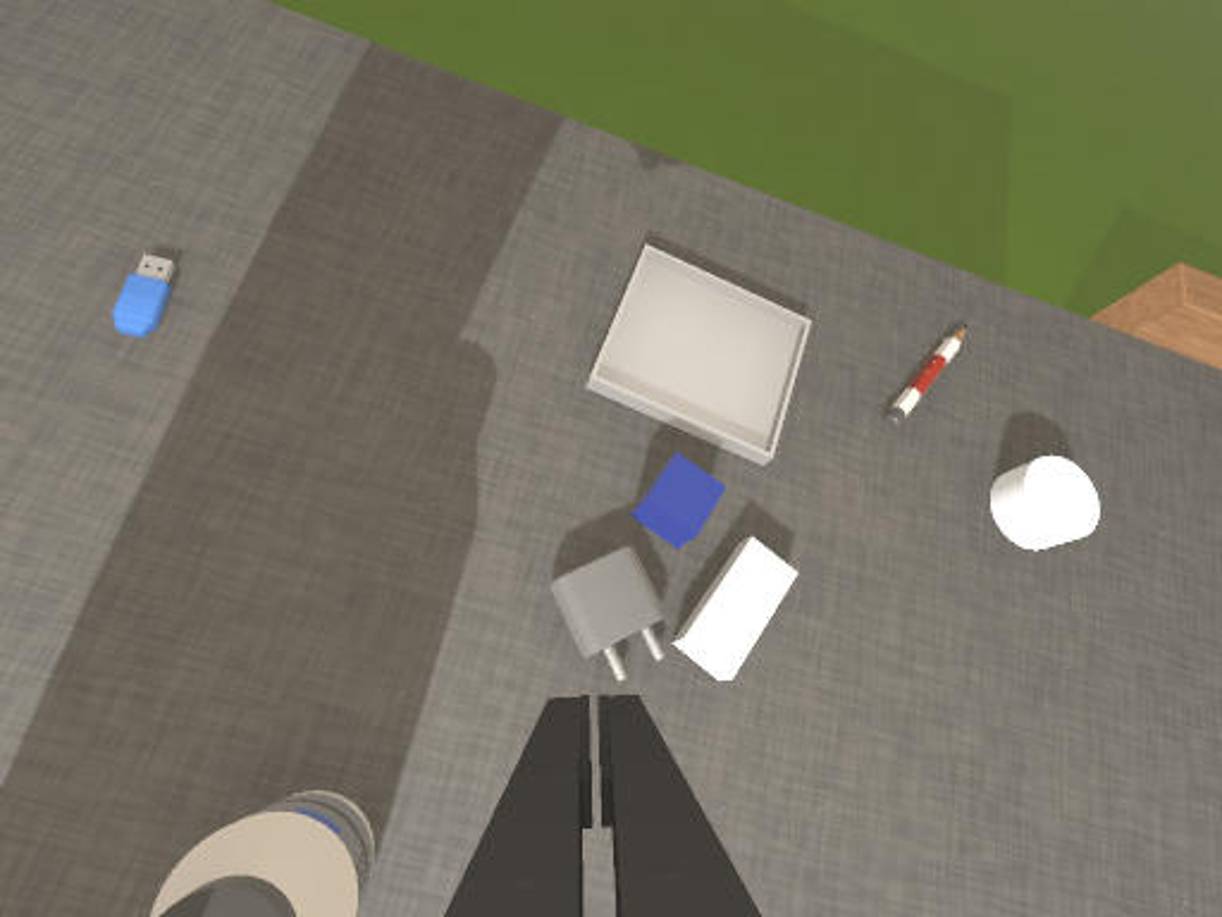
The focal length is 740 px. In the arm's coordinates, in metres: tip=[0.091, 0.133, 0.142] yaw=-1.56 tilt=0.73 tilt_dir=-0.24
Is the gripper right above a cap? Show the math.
Cap: pixel (1044, 502)
Where the gripper would land if lowered straight down: (495, 726)
Gap right in the image ≈ 0.275 m
Gap up in the image ≈ 0.097 m
Image right, in the arm's axes = (cos(yaw), sin(yaw)) = (cos(-1.56), sin(-1.56)) = (0.011, -1.000)
Image up, in the arm's axes = (-sin(yaw), cos(yaw)) = (1.000, 0.011)
Move = gap right * image right + gap up * image up = 0.275 * (0.011, -1.000) + 0.097 * (1.000, 0.011) = (0.100, -0.274) m
Target = tip + move = (0.091, 0.133) + (0.100, -0.274) = (0.191, -0.141) m
Length of the move = sqrt(0.100^2 + (-0.274)^2) = 0.292 m
Lined up (within 0.02 m)? 0.292 >= 0.02, so no
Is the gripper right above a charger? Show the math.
Charger: pixel (609, 605)
Where the gripper would land if lowered straight down: (495, 726)
Gap right in the image ≈ 0.046 m
Gap up in the image ≈ 0.047 m
Image right, in the arm's axes = (cos(yaw), sin(yaw)) = (cos(-1.56), sin(-1.56)) = (0.011, -1.000)
Image up, in the arm's axes = (-sin(yaw), cos(yaw)) = (1.000, 0.011)
Move = gap right * image right + gap up * image up = 0.046 * (0.011, -1.000) + 0.047 * (1.000, 0.011) = (0.048, -0.045) m
Target = tip + move = (0.091, 0.133) + (0.048, -0.045) = (0.139, 0.088) m
Length of the move = sqrt(0.048^2 + (-0.045)^2) = 0.066 m
Lined up (within 0.02 m)? 0.066 >= 0.02, so no
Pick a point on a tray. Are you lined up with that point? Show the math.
Tray: pixel (702, 357)
Where the gripper would land if lowered straight down: (495, 726)
Gap right in the image ≈ 0.105 m
Gap up in the image ≈ 0.178 m
Image right, in the arm's axes = (cos(yaw), sin(yaw)) = (cos(-1.56), sin(-1.56)) = (0.011, -1.000)
Image up, in the arm's axes = (-sin(yaw), cos(yaw)) = (1.000, 0.011)
Move = gap right * image right + gap up * image up = 0.105 * (0.011, -1.000) + 0.178 * (1.000, 0.011) = (0.179, -0.103) m
Target = tip + move = (0.091, 0.133) + (0.179, -0.103) = (0.270, 0.030) m
Length of the move = sqrt(0.179^2 + (-0.103)^2) = 0.207 m
Lined up (within 0.02 m)? 0.207 >= 0.02, so no
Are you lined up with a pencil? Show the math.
Pencil: pixel (924, 380)
Where the gripper would land if lowered straight down: (495, 726)
Gap right in the image ≈ 0.233 m
Gap up in the image ≈ 0.170 m
Image right, in the arm's axes = (cos(yaw), sin(yaw)) = (cos(-1.56), sin(-1.56)) = (0.011, -1.000)
Image up, in the arm's axes = (-sin(yaw), cos(yaw)) = (1.000, 0.011)
Move = gap right * image right + gap up * image up = 0.233 * (0.011, -1.000) + 0.170 * (1.000, 0.011) = (0.173, -0.231) m
Target = tip + move = (0.091, 0.133) + (0.173, -0.231) = (0.264, -0.098) m
Length of the move = sqrt(0.173^2 + (-0.231)^2) = 0.289 m
Lined up (within 0.02 m)? 0.289 >= 0.02, so no
